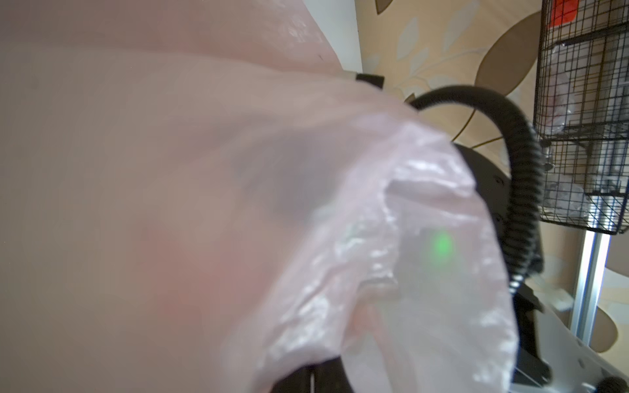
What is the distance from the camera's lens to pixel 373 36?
1.791 ft

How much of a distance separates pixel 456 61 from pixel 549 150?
248 millimetres

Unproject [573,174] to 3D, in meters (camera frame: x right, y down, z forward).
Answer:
(0.397, -0.031, 0.334)

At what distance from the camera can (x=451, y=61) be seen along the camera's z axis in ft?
1.56

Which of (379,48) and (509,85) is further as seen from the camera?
(379,48)

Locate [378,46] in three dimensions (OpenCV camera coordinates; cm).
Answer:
(16.0, -35.1, 54.7)

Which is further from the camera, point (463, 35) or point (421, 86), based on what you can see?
point (421, 86)

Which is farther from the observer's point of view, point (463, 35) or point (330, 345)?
point (463, 35)

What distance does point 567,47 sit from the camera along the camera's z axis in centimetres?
30.2

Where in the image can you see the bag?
(238,204)

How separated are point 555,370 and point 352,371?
0.14 m

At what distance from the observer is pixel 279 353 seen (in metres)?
0.08

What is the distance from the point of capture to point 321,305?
0.290 feet

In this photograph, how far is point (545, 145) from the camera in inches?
13.67

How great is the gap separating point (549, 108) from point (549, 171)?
0.298 feet

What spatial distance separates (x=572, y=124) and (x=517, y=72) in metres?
0.16

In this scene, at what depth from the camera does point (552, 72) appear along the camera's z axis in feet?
1.03

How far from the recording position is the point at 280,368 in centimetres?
7.5
